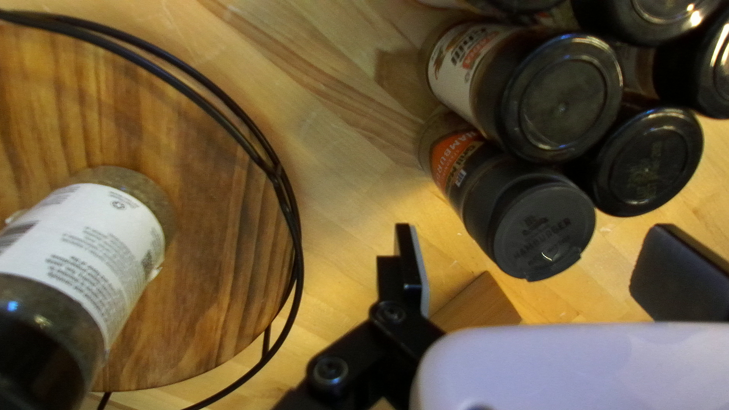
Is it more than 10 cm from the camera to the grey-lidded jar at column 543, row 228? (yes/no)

Yes.

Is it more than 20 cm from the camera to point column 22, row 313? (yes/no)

No.

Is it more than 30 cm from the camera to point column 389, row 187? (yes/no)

No.

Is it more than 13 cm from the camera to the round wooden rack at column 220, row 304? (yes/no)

Yes.

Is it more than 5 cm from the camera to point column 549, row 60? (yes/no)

Yes.

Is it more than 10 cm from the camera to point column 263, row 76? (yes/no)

Yes.

